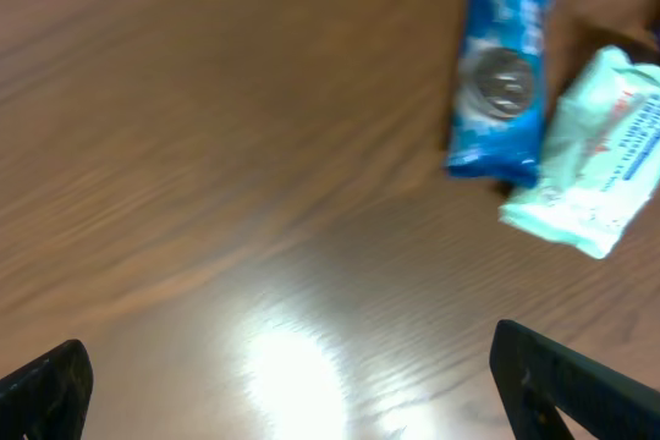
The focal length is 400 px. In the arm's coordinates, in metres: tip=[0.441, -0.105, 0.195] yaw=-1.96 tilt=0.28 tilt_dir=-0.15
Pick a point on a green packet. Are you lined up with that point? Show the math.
Green packet: pixel (609, 138)
Going straight down, the gripper lands at: (299, 224)
Error right in the image ≈ 0.191 m
Error up in the image ≈ 0.061 m
Image right, in the arm's axes = (cos(yaw), sin(yaw)) = (cos(-1.96), sin(-1.96)) = (-0.379, -0.925)
Image up, in the arm's axes = (-sin(yaw), cos(yaw)) = (0.925, -0.379)
Move = error right * image right + error up * image up = 0.191 * (-0.379, -0.925) + 0.061 * (0.925, -0.379) = (-0.016, -0.200) m
New position = tip + move = (0.441, -0.105) + (-0.016, -0.200) = (0.425, -0.305) m
Distance to move = sqrt((-0.016)^2 + (-0.200)^2) = 0.201 m
Lined up (within 0.02 m)? 0.201 >= 0.02, so no
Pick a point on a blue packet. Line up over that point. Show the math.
Blue packet: pixel (500, 95)
Going straight down, the gripper lands at: (299, 224)
Error right in the image ≈ 0.125 m
Error up in the image ≈ 0.088 m
Image right, in the arm's axes = (cos(yaw), sin(yaw)) = (cos(-1.96), sin(-1.96)) = (-0.379, -0.925)
Image up, in the arm's axes = (-sin(yaw), cos(yaw)) = (0.925, -0.379)
Move = error right * image right + error up * image up = 0.125 * (-0.379, -0.925) + 0.088 * (0.925, -0.379) = (0.034, -0.149) m
New position = tip + move = (0.441, -0.105) + (0.034, -0.149) = (0.475, -0.254) m
Distance to move = sqrt(0.034^2 + (-0.149)^2) = 0.153 m
Lined up to begin with (within 0.02 m)? 0.153 >= 0.02, so no
